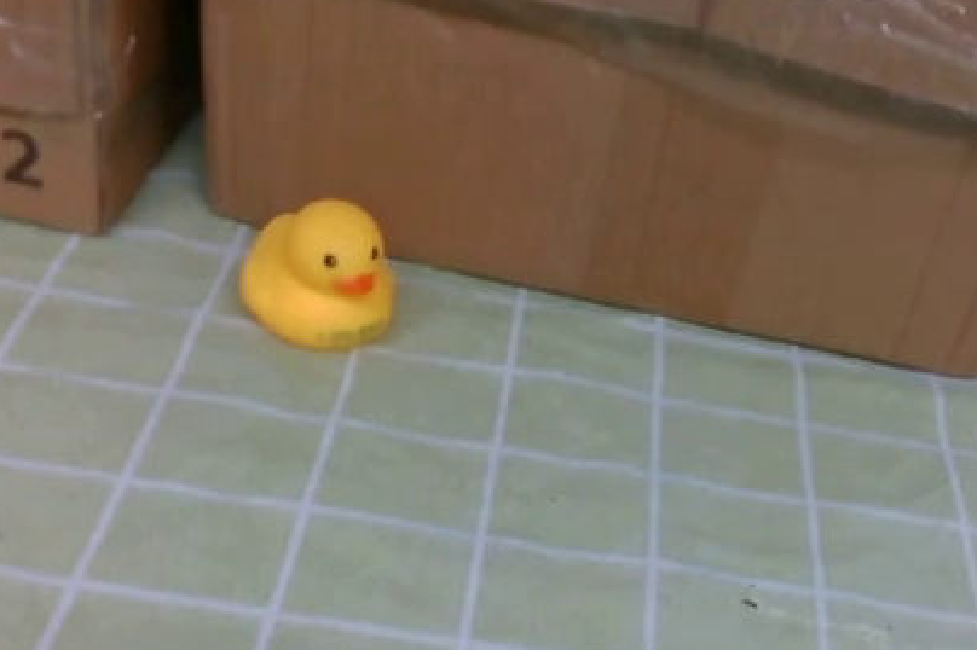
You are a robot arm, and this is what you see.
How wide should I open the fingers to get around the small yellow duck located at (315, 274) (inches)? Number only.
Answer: 1.9
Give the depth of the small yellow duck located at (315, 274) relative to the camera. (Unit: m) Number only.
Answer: 0.435
